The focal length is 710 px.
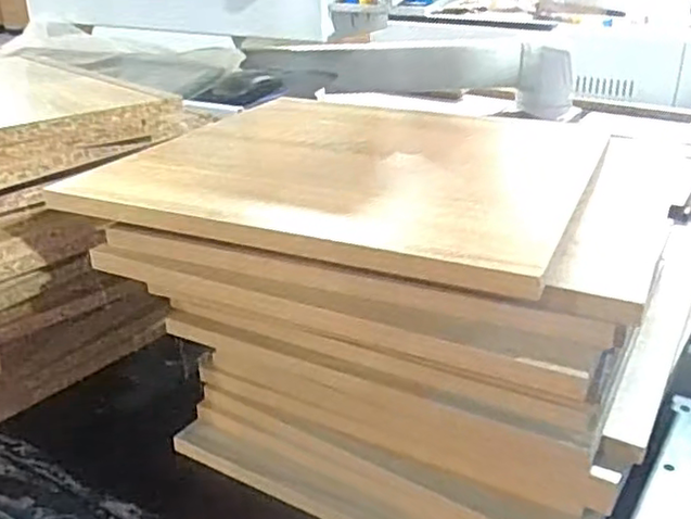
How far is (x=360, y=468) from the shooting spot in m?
0.608

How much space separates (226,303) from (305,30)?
64.5cm

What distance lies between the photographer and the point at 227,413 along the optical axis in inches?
26.48

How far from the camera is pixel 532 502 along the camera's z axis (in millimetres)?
546

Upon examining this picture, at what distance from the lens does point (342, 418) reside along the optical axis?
0.628 meters

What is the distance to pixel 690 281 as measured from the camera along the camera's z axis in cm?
74.7

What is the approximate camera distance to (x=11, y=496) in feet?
2.044

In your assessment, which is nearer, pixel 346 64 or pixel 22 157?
pixel 22 157

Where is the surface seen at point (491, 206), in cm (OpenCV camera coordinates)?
(10.3, -3.7, 50.1)

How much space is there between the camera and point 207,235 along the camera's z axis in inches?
19.44

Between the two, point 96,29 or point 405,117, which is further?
point 96,29

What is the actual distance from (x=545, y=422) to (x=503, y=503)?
106 mm

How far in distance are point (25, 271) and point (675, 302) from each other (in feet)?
2.094

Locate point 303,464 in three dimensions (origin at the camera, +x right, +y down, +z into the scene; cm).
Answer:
(-3.7, 18.0, 62.6)

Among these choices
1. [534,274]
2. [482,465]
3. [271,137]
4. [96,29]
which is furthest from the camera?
[96,29]

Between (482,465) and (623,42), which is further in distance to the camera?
(623,42)

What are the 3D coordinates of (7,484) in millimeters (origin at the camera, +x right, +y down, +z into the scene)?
(-303, 202, 636)

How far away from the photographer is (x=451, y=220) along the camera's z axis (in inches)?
18.66

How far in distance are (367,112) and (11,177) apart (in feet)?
1.137

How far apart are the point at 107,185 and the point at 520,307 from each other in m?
0.322

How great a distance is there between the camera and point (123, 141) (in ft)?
2.167

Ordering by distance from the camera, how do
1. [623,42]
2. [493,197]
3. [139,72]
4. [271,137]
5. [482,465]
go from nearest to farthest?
[493,197], [482,465], [271,137], [139,72], [623,42]

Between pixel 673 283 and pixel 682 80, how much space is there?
2.094 meters
